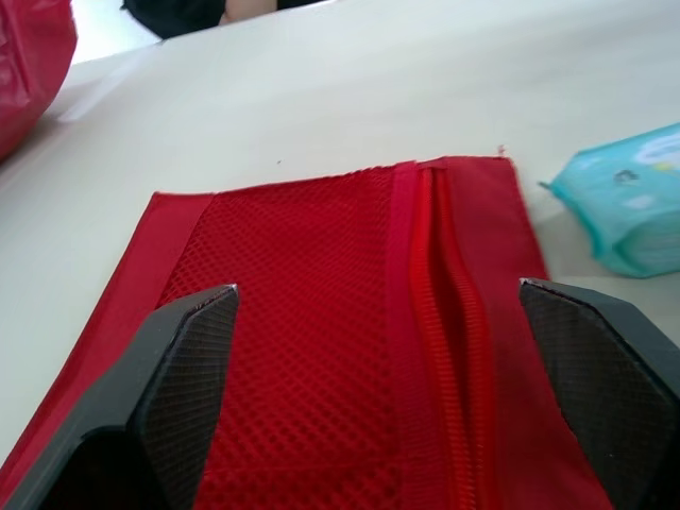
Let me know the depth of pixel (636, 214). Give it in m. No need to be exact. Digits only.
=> 0.13
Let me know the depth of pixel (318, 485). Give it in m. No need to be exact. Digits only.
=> 0.11
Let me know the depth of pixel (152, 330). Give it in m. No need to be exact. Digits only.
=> 0.07
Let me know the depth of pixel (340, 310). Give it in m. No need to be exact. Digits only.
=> 0.15
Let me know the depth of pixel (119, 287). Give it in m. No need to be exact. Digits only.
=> 0.18
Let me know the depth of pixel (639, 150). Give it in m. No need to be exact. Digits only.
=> 0.14
